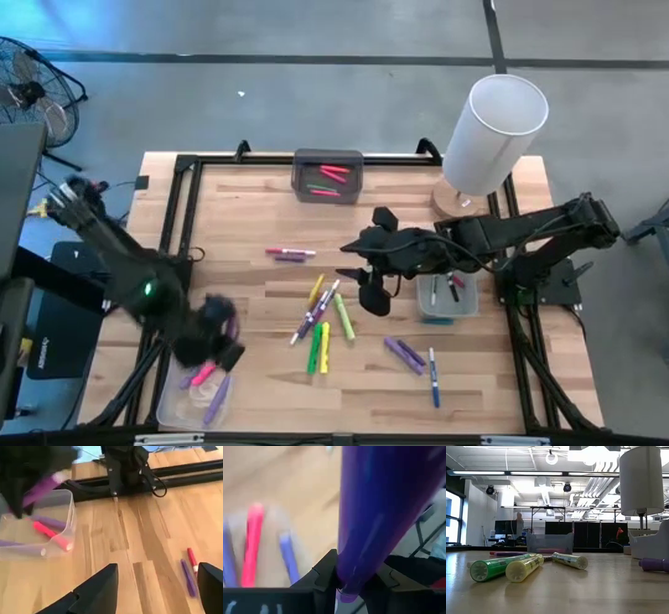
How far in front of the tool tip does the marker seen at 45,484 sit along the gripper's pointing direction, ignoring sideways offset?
Around 222 millimeters to go.
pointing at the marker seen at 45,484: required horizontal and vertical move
Slide 148 millimeters left and 14 millimeters up.
